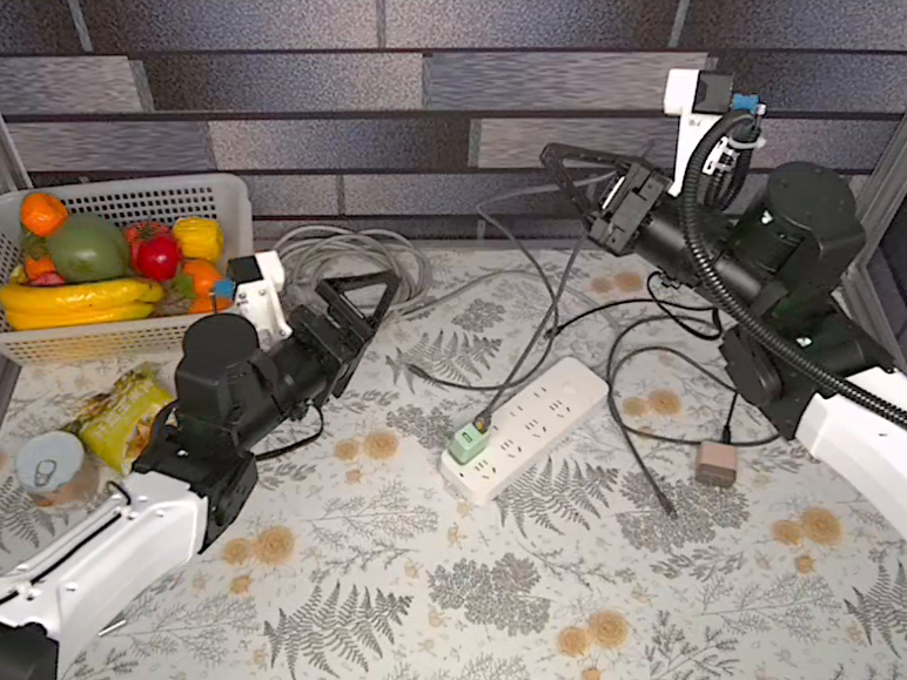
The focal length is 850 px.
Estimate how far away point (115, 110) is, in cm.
110.4
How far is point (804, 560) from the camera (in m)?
0.94
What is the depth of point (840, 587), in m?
0.91
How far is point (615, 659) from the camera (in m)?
0.87
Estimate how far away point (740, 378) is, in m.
0.59
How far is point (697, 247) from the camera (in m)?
0.61
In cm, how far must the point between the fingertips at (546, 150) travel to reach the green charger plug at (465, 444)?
38.3
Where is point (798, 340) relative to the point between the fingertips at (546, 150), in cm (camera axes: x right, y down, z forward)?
15.1, 14.7, -10.3
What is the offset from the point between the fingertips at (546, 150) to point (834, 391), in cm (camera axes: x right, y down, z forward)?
15.3, 17.8, -14.8
